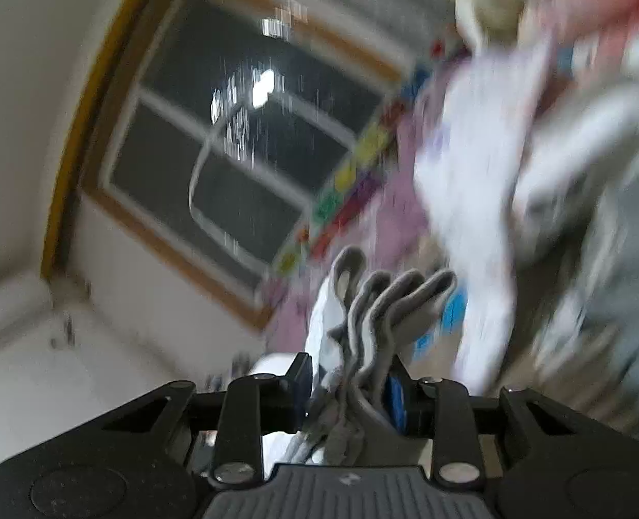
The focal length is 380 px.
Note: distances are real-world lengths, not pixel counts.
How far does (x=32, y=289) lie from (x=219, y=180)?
59.03 inches

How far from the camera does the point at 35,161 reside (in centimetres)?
176.7

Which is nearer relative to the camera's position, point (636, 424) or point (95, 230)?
point (636, 424)

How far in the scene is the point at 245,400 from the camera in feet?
0.28

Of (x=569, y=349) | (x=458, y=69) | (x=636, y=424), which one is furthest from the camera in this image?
(x=458, y=69)

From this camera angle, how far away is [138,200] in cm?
205.6

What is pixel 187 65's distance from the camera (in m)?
1.72

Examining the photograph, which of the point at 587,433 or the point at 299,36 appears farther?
the point at 299,36

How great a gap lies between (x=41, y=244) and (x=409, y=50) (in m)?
2.48

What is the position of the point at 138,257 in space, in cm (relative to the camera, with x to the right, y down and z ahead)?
(-110.5, -1.9, 215.7)

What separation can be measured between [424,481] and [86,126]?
247.8 centimetres

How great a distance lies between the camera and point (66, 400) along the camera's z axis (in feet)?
5.60

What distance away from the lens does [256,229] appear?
1.89 meters

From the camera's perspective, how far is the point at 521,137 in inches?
11.67

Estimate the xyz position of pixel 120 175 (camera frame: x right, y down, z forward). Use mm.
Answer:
(-1198, -505, 2037)

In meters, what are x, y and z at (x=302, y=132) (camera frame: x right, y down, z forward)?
(-0.083, -0.572, 1.669)

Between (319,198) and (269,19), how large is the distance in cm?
90.9

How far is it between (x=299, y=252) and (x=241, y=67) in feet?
3.12

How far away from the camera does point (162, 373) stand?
2291 millimetres

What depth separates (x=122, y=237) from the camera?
2.14 metres

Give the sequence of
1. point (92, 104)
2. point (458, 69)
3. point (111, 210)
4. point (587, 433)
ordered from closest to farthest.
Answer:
point (587, 433)
point (458, 69)
point (92, 104)
point (111, 210)

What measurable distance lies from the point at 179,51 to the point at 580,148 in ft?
6.59

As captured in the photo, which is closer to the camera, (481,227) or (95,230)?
(481,227)
